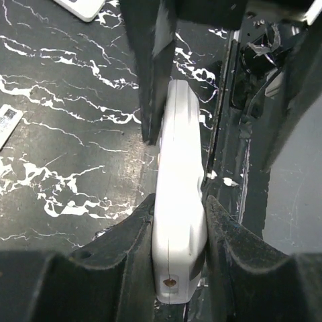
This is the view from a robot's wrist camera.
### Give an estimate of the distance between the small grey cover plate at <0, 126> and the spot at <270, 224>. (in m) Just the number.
0.431

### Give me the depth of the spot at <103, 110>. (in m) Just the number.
0.412

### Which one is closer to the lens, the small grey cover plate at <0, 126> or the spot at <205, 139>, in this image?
small grey cover plate at <0, 126>

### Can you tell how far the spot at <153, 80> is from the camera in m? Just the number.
0.139

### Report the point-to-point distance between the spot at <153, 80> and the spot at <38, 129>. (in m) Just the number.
0.281

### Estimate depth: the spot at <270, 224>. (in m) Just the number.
0.492

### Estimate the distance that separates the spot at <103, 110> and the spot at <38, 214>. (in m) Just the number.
0.159

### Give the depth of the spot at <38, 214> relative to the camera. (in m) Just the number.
0.362

